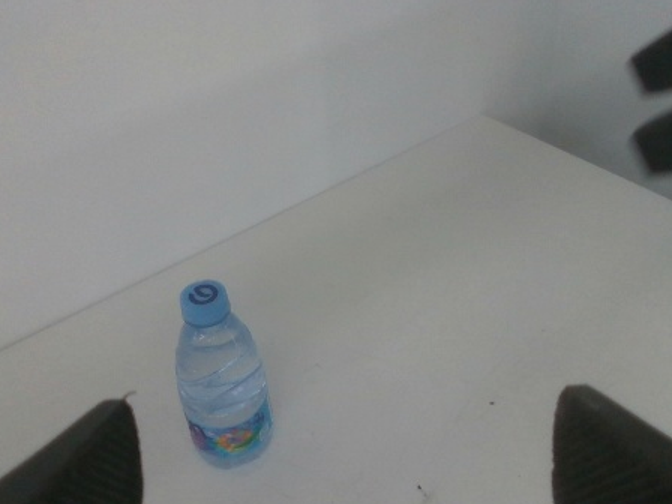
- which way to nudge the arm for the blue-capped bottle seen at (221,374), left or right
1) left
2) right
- 1
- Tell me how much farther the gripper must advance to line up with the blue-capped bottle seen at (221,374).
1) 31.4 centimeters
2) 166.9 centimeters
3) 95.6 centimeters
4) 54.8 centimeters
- 1
